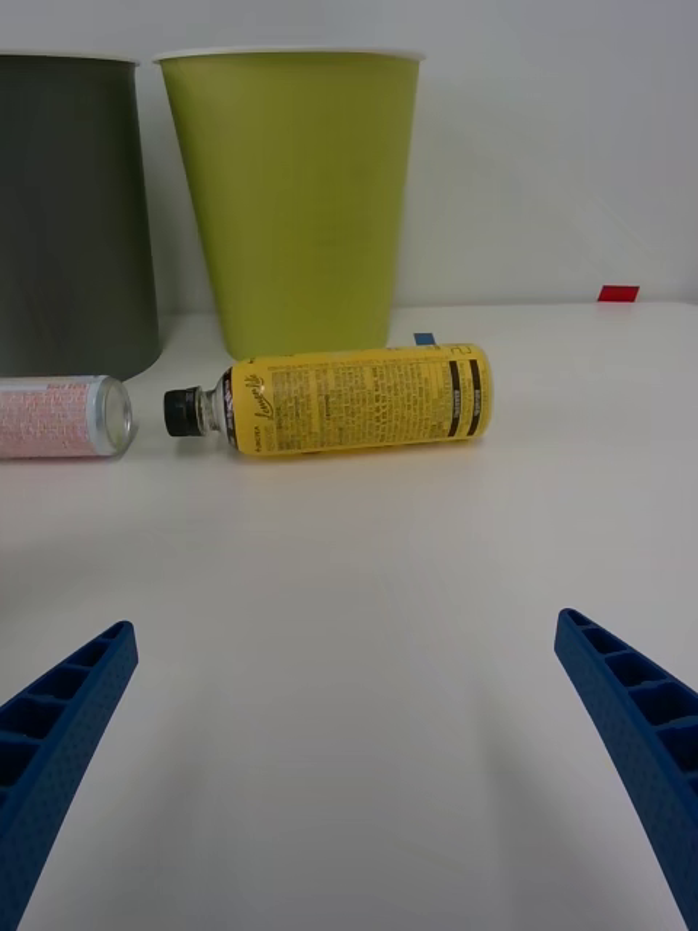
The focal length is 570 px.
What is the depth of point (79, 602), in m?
0.274
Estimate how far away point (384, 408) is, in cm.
34.9
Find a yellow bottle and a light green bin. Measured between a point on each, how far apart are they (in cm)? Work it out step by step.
Yellow bottle: pixel (351, 400), depth: about 34.6 cm
Light green bin: pixel (294, 197), depth: about 40.9 cm
Difference in the image plane: about 15.9 cm
Depth difference = 40.9 - 34.6 = 6.3 cm
Distance = sqrt(difference in the image plane^2 + depth difference^2) = sqrt(15.9^2 + 6.3^2) = 17.1 cm
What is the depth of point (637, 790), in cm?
10.4
